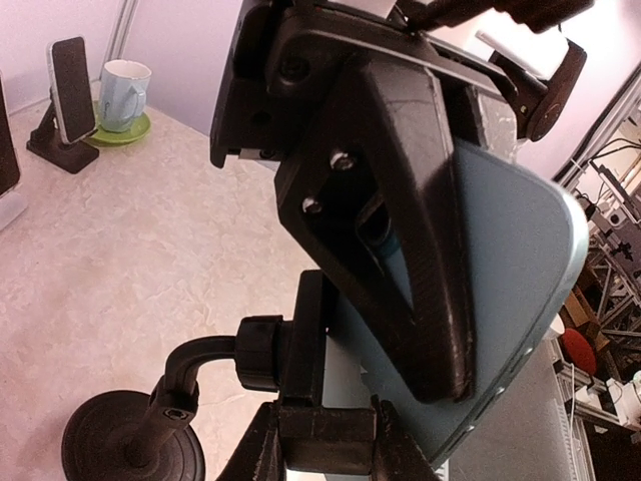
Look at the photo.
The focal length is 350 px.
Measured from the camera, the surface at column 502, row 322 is 6 cm away.
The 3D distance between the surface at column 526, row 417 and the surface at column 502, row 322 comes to 63 cm.
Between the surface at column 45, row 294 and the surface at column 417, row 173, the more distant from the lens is the surface at column 45, row 294.
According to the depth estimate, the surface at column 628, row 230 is 265 cm from the camera.
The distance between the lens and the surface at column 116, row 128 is 51 cm.
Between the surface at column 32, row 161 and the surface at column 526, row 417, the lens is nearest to the surface at column 32, row 161.
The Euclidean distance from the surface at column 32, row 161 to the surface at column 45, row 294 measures 24 cm.
